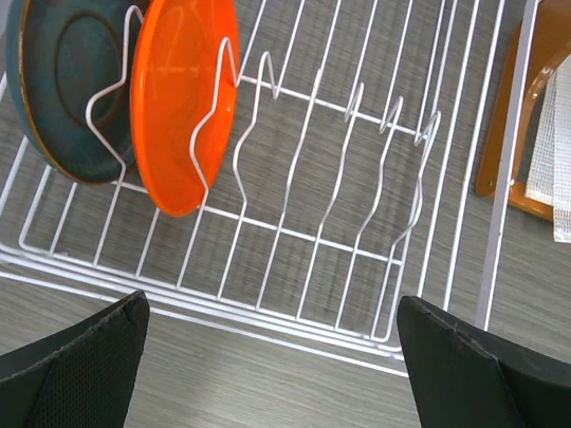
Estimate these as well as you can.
If the dark teal plate at [63, 39] were shoved to the left across the picture, would it head toward the middle or the edge? The edge
If a printed copy of the photo were rotated by 180 degrees once, where would the dark teal plate at [63, 39] be, left or right? Right
